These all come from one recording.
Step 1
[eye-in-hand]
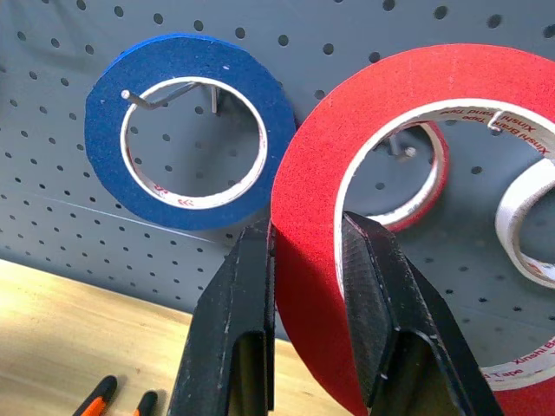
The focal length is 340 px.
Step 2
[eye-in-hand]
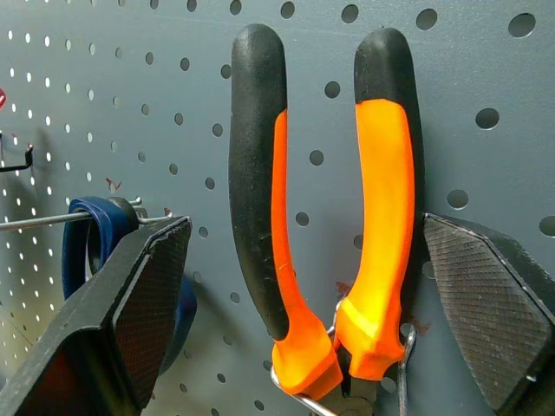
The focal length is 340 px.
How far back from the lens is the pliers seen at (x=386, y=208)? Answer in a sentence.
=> From the lens, the pliers seen at (x=386, y=208) are about 9.5 centimeters away.
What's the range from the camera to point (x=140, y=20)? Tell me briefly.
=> Measured from the camera, point (x=140, y=20) is 16.4 centimeters away.
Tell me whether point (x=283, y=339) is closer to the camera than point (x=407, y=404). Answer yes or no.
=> Yes
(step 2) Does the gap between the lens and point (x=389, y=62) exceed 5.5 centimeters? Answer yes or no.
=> Yes
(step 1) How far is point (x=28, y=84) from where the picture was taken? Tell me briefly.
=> Along the camera's viewing axis, point (x=28, y=84) is 25.0 centimeters out.
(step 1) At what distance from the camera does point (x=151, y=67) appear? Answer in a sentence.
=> The estimated depth of point (x=151, y=67) from the camera is 16.6 centimeters.
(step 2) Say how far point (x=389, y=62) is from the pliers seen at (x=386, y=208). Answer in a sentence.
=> The straight-line distance between point (x=389, y=62) and the pliers seen at (x=386, y=208) is 3.8 centimeters.
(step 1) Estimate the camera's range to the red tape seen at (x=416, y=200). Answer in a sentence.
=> By my estimate, the red tape seen at (x=416, y=200) is 20.9 centimeters from the camera.
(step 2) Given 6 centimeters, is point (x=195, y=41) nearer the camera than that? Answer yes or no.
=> No
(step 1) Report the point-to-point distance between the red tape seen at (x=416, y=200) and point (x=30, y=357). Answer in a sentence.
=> A straight line from the red tape seen at (x=416, y=200) to point (x=30, y=357) would be 33.7 centimeters long.
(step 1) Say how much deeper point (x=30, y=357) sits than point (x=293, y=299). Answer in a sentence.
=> The distance from the camera to point (x=30, y=357) minus the distance to point (x=293, y=299) comes out to 20.1 centimeters.
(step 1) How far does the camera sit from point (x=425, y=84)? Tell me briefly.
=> From the lens, point (x=425, y=84) is about 9.4 centimeters away.
